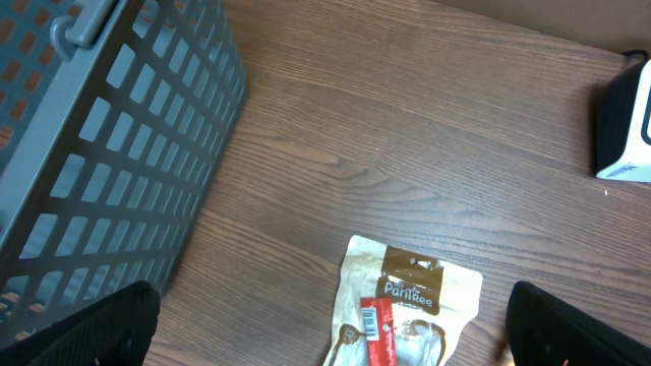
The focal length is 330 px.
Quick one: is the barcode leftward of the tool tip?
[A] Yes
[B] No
[B]
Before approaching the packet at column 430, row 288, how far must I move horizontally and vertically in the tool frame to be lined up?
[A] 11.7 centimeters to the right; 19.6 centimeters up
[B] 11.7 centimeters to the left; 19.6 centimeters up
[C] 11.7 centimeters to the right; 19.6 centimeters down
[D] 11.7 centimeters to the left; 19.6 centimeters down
[C]
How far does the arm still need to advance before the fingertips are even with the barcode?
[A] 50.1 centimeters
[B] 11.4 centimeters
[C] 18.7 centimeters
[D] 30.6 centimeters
[C]
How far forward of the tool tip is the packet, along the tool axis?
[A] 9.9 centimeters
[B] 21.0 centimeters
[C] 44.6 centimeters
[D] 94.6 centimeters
[B]
